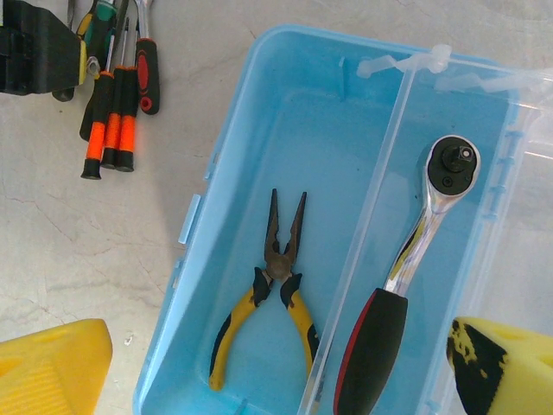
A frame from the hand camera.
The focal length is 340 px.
Prompt: left or right of the jaws: the case @ (320,138)
Response: right

Prompt: If the gripper moves 10in in the direction it points, is it still short of the case @ (320,138), or not? Return a boolean.
Response: false

